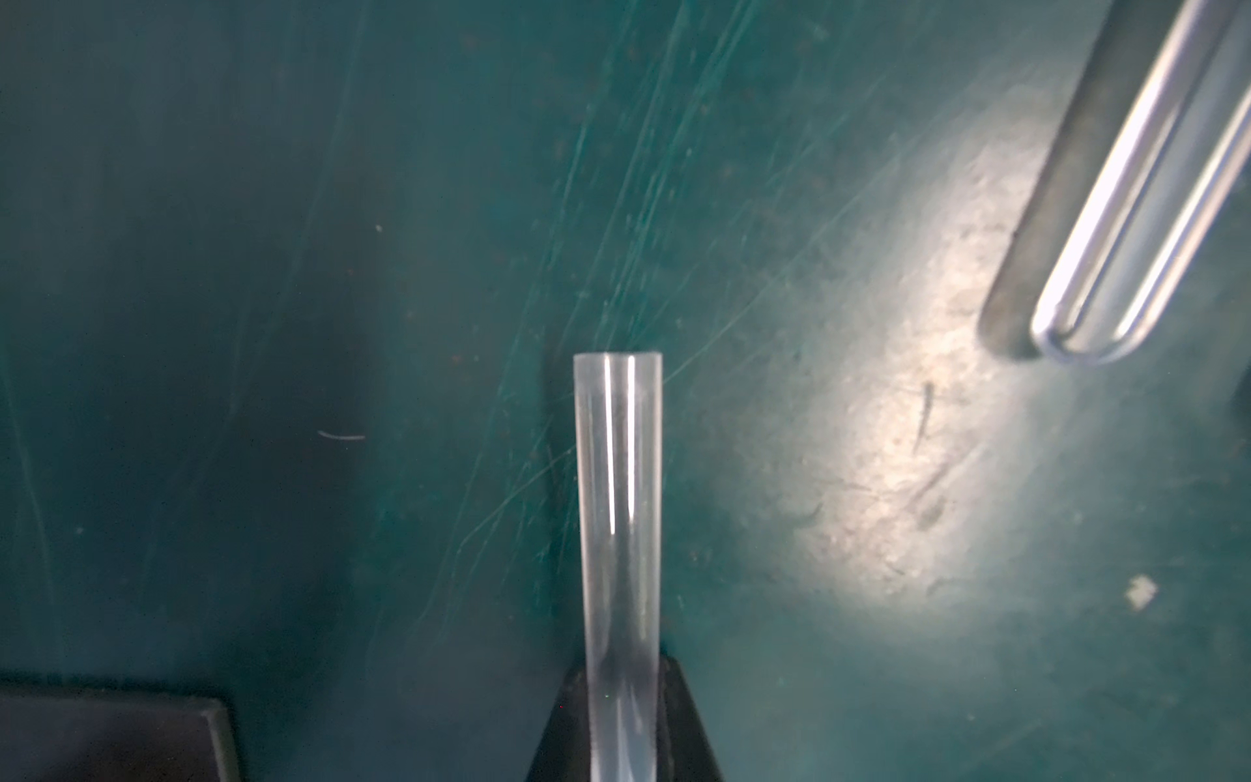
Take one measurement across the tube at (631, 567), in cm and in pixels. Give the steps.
Physical size ≈ 1.5 cm
Edges: (582, 567), (659, 567)
Apparent size = 659 − 582 = 77 px
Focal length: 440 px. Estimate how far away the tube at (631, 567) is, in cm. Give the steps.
Depth = focal length × physical size ÷ apparent size = 440 × 1.5 ÷ 77 = 8.6 cm
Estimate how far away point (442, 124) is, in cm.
7.3
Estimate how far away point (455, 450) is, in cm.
8.4
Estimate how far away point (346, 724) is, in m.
0.099
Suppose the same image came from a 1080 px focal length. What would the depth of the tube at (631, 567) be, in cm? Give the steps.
Depth = focal length × physical size ÷ apparent size = 1080 × 1.5 ÷ 77 = 21.0 cm
